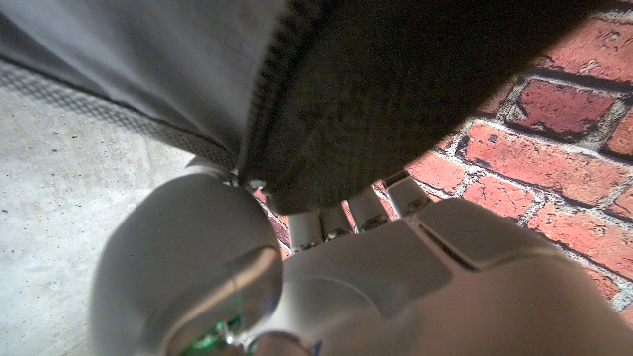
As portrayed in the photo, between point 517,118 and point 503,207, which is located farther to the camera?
point 503,207

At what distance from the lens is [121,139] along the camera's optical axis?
750 millimetres

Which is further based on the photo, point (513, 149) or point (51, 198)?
point (51, 198)

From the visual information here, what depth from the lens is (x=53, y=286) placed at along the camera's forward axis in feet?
2.52

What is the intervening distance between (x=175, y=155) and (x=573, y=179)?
3.684 ft

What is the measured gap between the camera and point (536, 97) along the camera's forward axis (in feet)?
1.03

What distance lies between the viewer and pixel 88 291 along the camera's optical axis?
2.845 ft

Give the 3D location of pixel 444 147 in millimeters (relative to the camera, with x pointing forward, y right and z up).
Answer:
(394, 238, 59)

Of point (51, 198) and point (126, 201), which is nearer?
point (51, 198)

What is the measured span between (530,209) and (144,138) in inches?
42.39

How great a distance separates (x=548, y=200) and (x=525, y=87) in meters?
0.16

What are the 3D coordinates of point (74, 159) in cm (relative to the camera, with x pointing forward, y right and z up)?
(67.5, -72.7, 6.7)

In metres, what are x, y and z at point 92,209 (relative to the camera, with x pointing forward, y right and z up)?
(0.767, -0.764, -0.082)

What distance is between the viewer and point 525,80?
317 millimetres

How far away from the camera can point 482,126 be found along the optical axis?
1.167ft

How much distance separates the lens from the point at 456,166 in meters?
0.39

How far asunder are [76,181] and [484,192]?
1.10 meters

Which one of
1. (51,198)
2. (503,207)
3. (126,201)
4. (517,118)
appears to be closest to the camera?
(517,118)

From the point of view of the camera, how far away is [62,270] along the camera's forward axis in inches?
30.32

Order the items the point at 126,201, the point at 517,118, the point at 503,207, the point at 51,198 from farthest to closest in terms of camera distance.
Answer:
1. the point at 126,201
2. the point at 51,198
3. the point at 503,207
4. the point at 517,118

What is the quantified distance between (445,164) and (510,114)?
0.364 ft

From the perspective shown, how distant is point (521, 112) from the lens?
326 mm

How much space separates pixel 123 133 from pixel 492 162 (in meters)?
1.02
